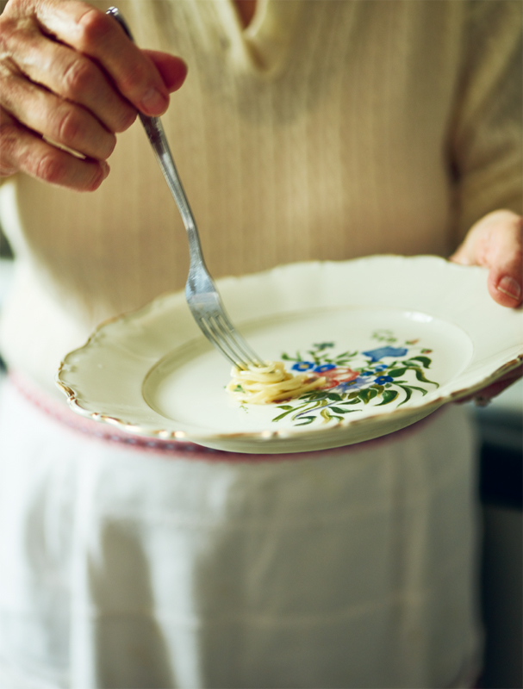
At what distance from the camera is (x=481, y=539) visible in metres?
0.72

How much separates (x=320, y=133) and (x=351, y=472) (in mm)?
281

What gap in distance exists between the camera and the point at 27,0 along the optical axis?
26 centimetres

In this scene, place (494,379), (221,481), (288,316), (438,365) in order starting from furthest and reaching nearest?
(221,481) → (288,316) → (438,365) → (494,379)

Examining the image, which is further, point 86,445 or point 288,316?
point 86,445

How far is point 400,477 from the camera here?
0.51m

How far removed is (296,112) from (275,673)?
1.54ft

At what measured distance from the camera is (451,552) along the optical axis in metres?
0.55

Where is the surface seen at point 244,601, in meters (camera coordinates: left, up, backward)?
(0.01, -0.21, -0.49)

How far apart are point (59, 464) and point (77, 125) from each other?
322 mm

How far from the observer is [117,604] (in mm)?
491

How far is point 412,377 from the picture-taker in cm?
30

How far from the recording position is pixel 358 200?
504 mm

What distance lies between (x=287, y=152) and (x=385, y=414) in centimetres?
34

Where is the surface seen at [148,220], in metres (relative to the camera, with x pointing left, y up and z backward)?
(0.09, 0.10, -0.46)

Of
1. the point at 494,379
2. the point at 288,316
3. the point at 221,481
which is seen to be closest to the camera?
the point at 494,379

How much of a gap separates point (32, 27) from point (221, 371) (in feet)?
0.62

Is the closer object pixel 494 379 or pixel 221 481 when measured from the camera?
pixel 494 379

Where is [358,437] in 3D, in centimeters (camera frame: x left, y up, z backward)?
(-4, -4, -26)

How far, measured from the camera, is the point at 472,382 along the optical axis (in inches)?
9.2

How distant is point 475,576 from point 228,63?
1.91 ft

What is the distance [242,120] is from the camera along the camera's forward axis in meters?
0.49

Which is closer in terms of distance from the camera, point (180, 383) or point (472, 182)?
point (180, 383)
